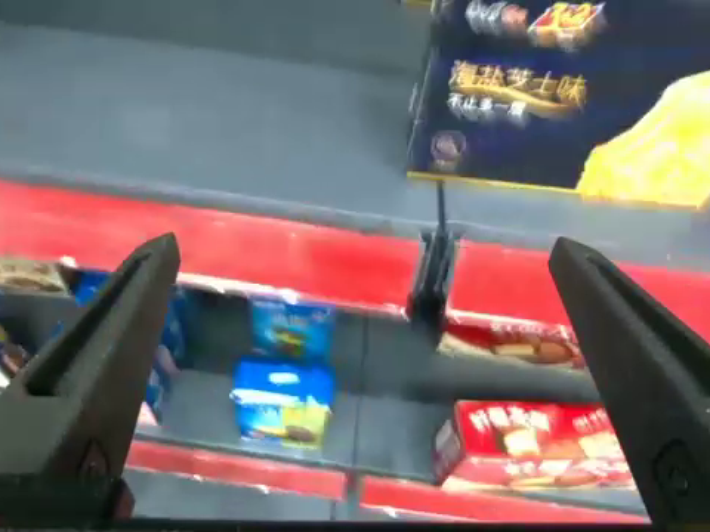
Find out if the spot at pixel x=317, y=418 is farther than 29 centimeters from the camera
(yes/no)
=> yes
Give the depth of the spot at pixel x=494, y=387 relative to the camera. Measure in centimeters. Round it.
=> 64
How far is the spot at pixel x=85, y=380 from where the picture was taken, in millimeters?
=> 76
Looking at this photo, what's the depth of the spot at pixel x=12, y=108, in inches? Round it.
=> 11
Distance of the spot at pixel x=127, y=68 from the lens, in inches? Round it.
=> 12
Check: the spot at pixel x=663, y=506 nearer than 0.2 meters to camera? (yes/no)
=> yes
